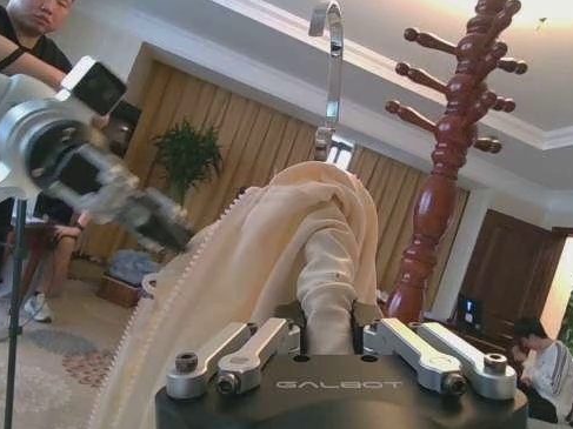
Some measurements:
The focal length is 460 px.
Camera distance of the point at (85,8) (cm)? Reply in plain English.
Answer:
The camera is 411 cm from the point at (85,8).
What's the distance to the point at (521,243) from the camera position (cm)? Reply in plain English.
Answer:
457 cm, roughly.
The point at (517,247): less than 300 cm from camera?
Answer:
no
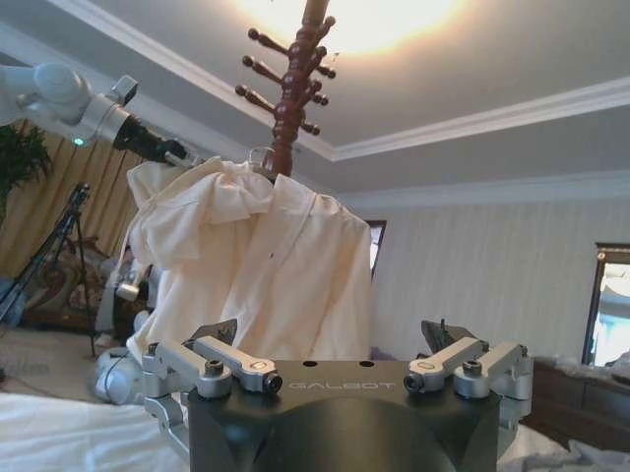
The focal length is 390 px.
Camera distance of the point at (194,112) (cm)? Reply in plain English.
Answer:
The camera is 408 cm from the point at (194,112).
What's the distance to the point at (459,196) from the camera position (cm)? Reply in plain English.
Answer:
401 cm, roughly.
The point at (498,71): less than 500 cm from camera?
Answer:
yes
